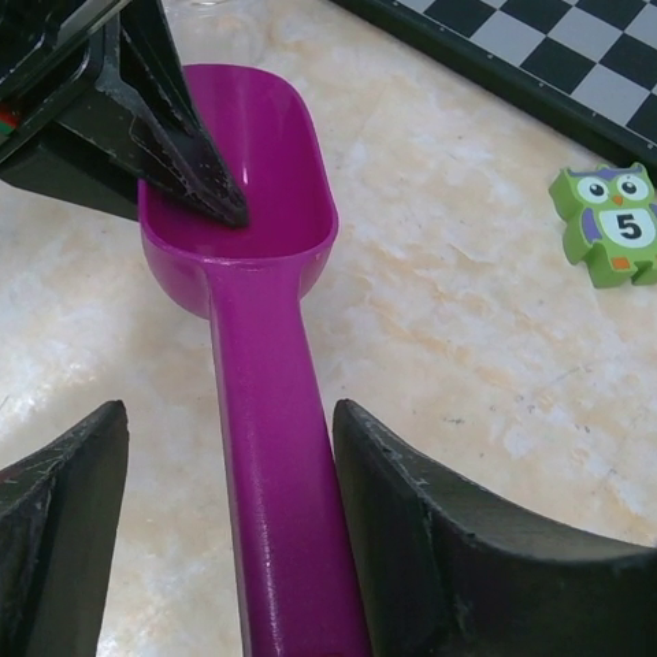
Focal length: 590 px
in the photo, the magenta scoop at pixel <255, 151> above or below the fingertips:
above
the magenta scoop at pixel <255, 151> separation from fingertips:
4.6 in
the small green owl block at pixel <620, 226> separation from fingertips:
10.9 in
